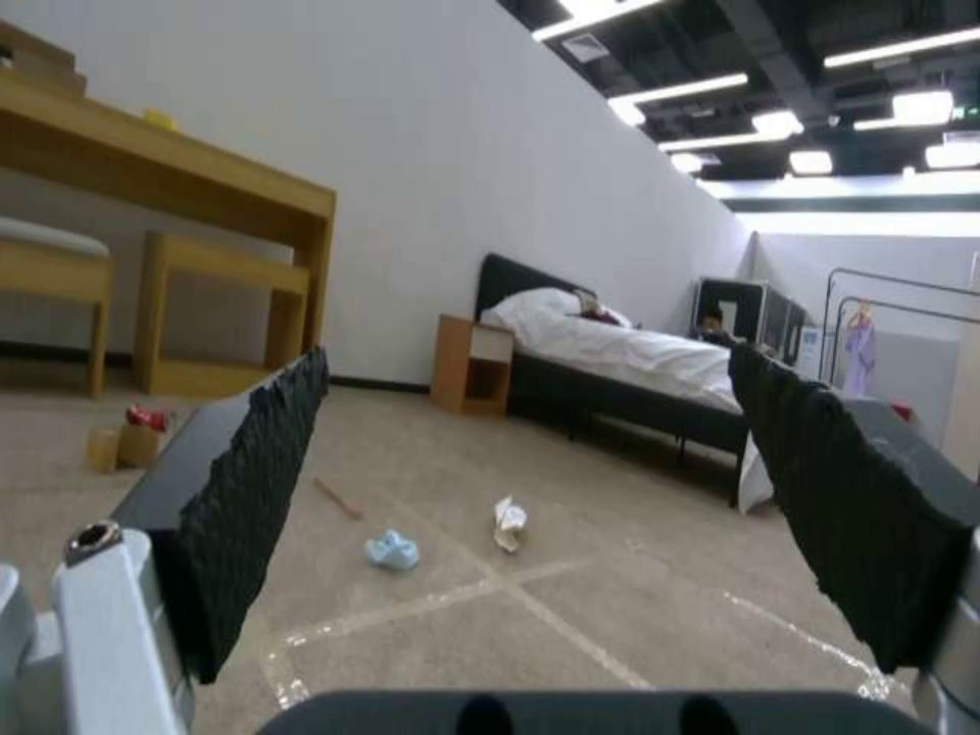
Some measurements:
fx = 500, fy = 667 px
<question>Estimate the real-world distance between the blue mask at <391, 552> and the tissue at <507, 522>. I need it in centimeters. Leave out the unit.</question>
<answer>37.3</answer>
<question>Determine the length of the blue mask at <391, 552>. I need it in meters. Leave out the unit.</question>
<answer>0.117</answer>
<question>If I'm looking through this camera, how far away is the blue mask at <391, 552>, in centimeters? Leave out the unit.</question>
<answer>107.0</answer>
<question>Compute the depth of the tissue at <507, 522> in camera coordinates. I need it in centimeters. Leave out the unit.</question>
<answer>133.7</answer>
